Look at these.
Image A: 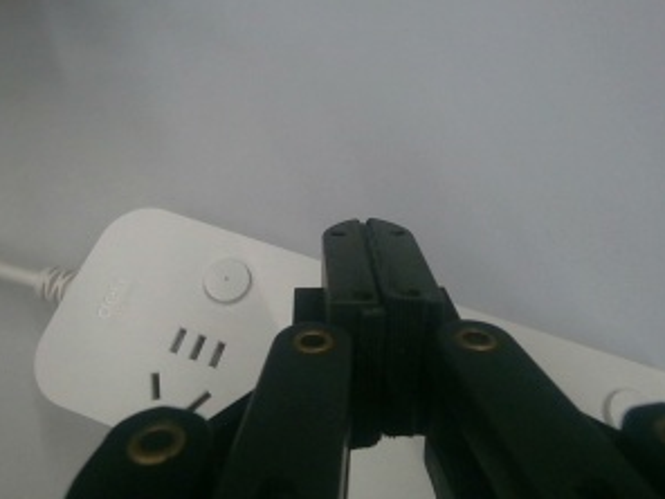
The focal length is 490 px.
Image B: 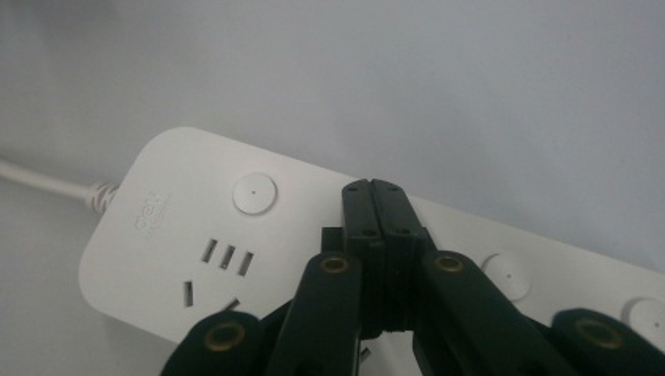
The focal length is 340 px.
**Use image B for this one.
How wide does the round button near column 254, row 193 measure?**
approx. 1.5 cm

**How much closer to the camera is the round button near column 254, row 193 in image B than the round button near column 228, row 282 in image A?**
4.0 cm

